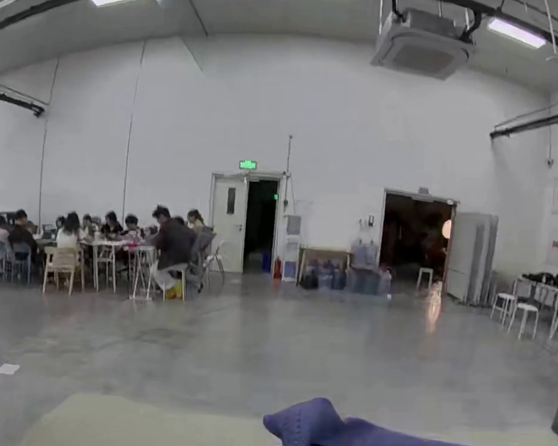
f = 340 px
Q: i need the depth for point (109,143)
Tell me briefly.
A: Looks like 6.85m.
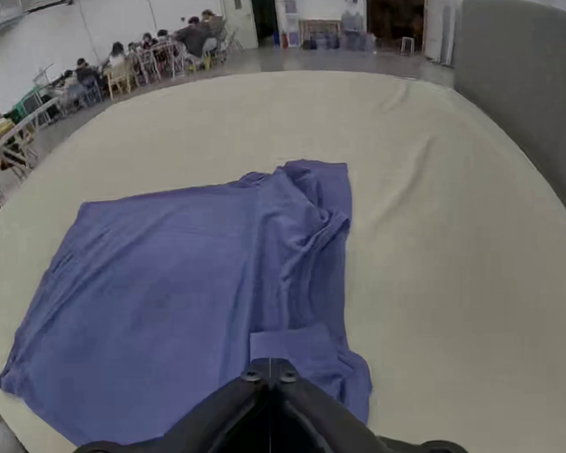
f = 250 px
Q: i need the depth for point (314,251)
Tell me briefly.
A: Looks like 0.30m.
